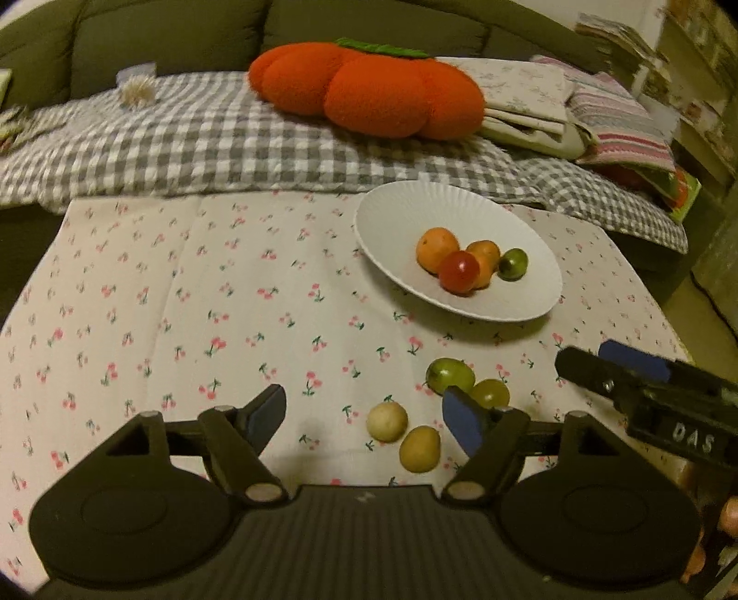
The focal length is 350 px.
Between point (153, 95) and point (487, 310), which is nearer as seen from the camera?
point (487, 310)

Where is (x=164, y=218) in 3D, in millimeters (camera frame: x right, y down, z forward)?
(-219, -101, 321)

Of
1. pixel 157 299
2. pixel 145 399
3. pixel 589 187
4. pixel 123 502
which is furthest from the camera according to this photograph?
pixel 589 187

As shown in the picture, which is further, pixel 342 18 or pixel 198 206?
pixel 342 18

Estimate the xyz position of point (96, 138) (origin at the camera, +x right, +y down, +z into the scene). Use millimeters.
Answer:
(-361, -232, 311)

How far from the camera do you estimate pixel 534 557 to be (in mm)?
39

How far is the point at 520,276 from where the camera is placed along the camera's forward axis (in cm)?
31.3

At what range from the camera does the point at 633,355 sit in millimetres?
179

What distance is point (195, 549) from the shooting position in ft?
0.13

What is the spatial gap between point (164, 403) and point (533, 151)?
2.362 feet

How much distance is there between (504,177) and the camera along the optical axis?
1.488ft

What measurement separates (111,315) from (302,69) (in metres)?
0.34

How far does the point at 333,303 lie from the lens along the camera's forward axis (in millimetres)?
272

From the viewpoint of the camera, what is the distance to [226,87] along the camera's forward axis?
1.761ft

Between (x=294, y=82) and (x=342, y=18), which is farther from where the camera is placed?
(x=342, y=18)

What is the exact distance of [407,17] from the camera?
0.63 metres

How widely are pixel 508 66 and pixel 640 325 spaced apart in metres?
0.62

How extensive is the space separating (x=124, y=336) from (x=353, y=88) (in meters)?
0.35

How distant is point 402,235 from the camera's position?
0.34 m

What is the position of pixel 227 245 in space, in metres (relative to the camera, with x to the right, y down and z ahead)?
(-0.132, -0.063, 0.308)

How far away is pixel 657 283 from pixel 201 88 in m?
1.23

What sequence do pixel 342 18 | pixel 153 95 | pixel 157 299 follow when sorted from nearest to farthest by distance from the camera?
pixel 157 299
pixel 153 95
pixel 342 18

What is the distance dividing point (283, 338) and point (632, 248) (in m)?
0.74
